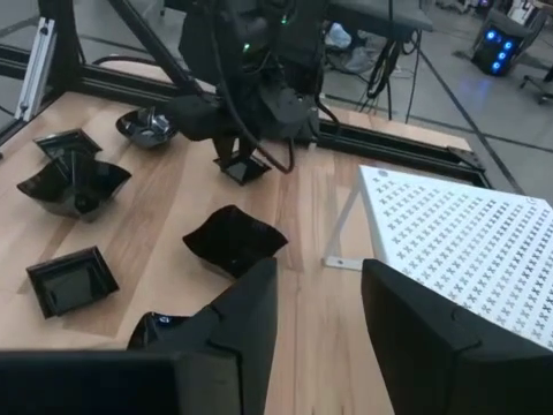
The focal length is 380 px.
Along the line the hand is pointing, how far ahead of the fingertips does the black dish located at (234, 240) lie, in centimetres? Around 28.2 centimetres forward.
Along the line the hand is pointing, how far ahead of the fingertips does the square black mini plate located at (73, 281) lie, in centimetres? Around 21.0 centimetres forward.
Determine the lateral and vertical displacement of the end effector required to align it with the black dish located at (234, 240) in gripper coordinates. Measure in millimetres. The alignment correction needed for the black dish located at (234, 240) in gripper coordinates is 67 millimetres to the left and 122 millimetres down.
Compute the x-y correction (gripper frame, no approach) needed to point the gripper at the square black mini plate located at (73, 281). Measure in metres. Go 0.211 metres to the left and 0.132 metres down.
